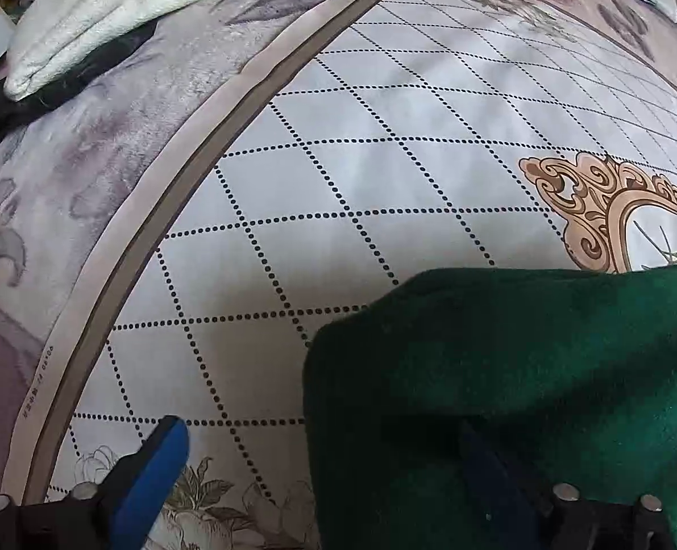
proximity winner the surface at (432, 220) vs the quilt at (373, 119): the surface at (432, 220)
